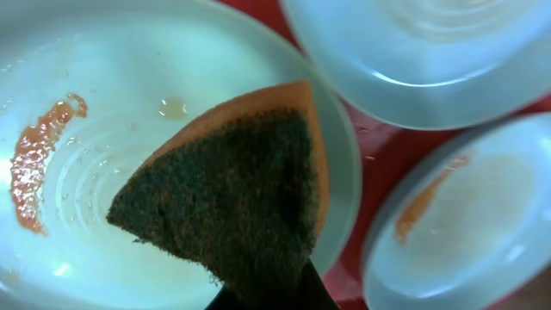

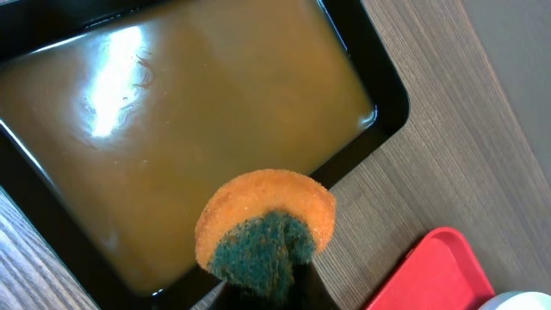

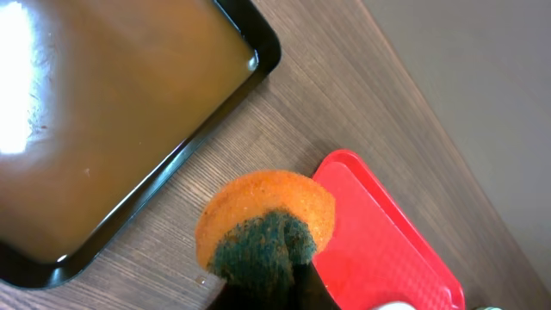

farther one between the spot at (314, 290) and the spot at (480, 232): spot at (480, 232)
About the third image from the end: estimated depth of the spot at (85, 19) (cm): 10
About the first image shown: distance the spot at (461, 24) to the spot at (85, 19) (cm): 16
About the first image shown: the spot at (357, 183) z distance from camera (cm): 16
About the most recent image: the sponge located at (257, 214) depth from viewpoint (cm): 8
